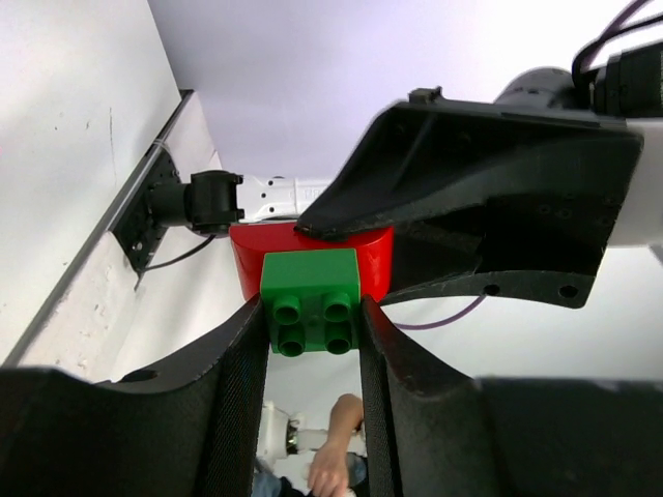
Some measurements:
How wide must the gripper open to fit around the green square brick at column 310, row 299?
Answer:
I'd say 31 millimetres.
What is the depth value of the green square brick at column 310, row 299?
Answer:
129 millimetres from the camera.
